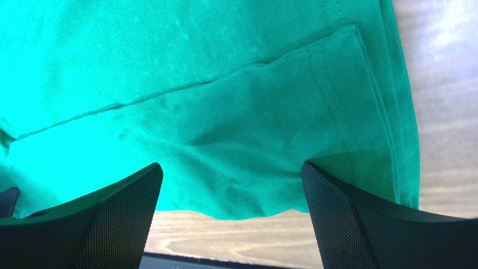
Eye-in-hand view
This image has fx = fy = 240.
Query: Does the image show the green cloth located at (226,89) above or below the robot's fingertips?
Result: above
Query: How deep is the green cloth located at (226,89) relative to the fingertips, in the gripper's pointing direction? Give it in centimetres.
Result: 2.7
